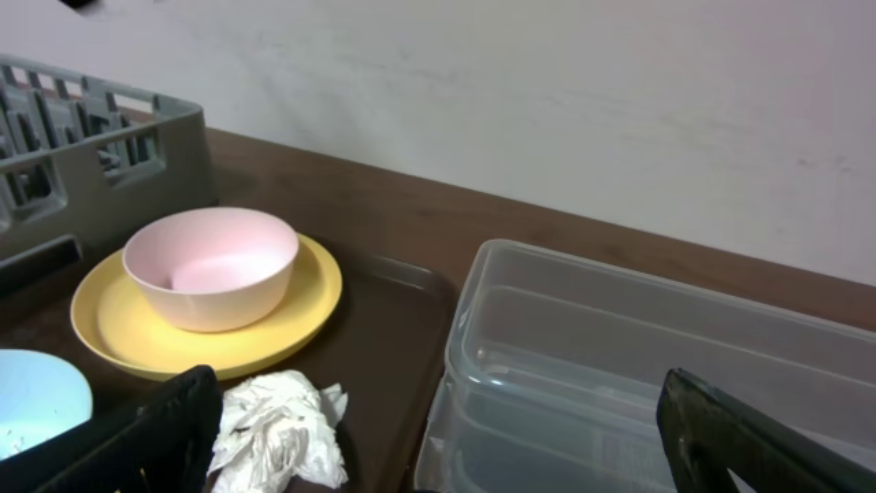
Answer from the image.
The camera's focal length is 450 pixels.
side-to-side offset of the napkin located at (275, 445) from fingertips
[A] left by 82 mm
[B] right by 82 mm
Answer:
A
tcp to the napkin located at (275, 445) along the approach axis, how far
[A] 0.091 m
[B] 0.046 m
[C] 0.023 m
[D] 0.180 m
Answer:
A
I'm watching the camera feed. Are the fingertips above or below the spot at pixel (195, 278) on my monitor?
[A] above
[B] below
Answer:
B
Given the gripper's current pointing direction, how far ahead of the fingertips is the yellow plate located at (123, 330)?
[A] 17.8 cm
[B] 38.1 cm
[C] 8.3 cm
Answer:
A
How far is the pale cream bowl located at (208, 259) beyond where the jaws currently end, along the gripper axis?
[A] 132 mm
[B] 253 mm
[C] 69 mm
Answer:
B
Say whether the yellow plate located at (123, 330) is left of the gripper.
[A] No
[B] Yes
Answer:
B
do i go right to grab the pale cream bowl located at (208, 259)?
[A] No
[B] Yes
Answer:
A
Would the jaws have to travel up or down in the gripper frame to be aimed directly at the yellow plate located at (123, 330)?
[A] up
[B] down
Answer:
B
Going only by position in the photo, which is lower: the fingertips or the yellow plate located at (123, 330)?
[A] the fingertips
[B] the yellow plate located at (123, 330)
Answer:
A
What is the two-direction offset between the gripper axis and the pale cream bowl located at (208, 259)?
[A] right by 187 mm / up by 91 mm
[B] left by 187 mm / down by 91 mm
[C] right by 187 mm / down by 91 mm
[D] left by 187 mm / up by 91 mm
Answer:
B
